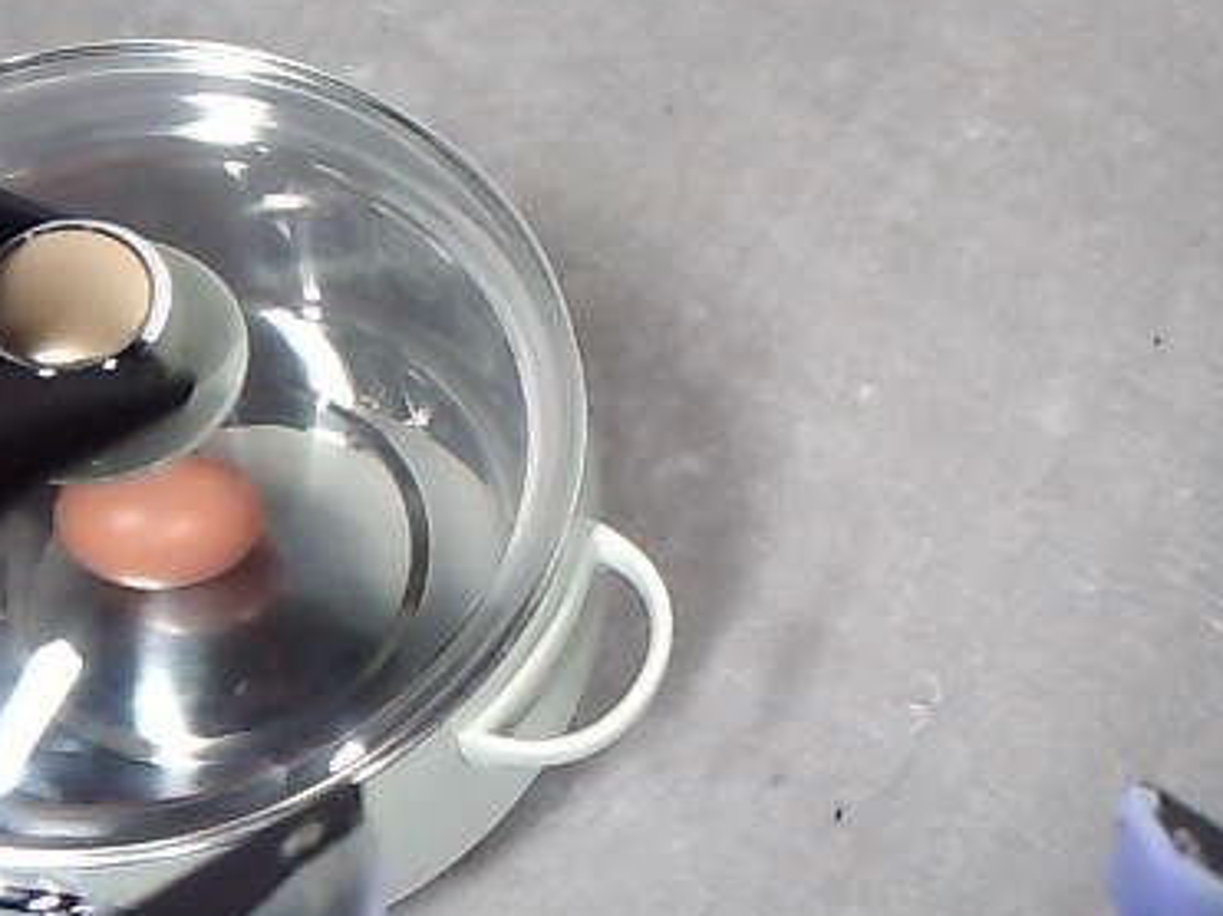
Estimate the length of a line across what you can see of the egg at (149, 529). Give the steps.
Physical span ≈ 5.7 cm
Endpoints: (67, 551), (261, 501)
Apparent span = √((261 - 67)² + (551 - 501)²) = 200 px
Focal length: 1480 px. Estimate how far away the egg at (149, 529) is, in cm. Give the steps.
Distance = focal length · physical span / apparent span = 1480 · 5.7 / 200 = 42.2 cm
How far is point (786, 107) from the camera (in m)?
0.628
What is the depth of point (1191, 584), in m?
0.551
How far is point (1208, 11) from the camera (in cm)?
67.2
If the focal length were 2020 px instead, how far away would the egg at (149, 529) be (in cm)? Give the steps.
Distance = focal length · physical span / apparent span = 2020 · 5.7 / 200 = 57.6 cm
